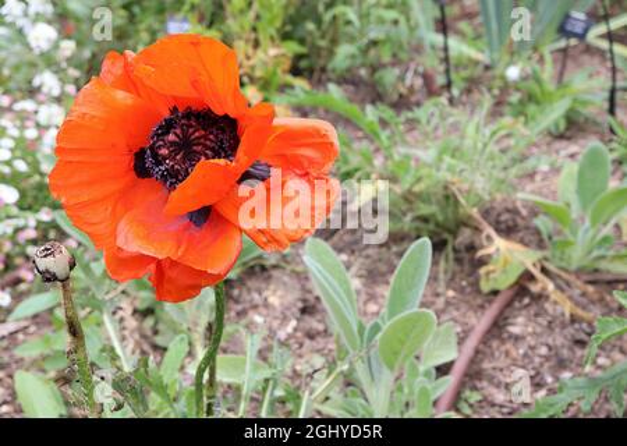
How wide is the orange poppy flower located at (186, 166) from the gripper's point of view? Roughly is fine.
=> 5 inches
What is the distance between the camera and the green flower stem located at (211, 358)? Roughly is fine.
=> 26 inches
